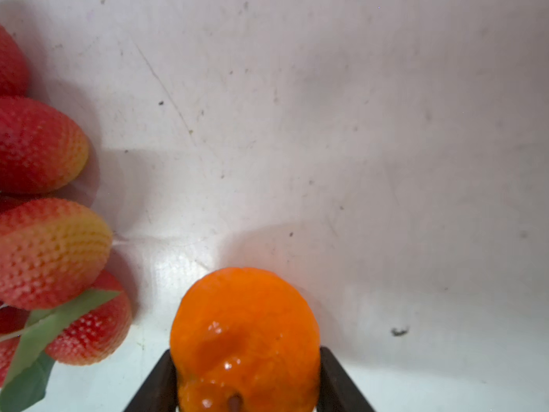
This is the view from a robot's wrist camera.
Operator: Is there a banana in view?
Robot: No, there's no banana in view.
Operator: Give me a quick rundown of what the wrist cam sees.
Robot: A shiny orange fruit, real or fake, sits at the bottom edge with dark gripper fingers on either side of it. Along the left edge is a cluster of bumpy red and yellow fruit-like pieces with green leaves. The rest is a scuffed, whitish surface with small dark specks.
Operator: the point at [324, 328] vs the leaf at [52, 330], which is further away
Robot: The point at [324, 328].
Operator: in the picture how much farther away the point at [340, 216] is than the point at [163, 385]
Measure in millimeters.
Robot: 42 mm.
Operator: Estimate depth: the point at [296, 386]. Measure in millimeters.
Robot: 78 mm.
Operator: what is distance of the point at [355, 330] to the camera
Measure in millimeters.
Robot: 122 mm.
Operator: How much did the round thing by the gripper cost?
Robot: Can't tell its price from the photo.
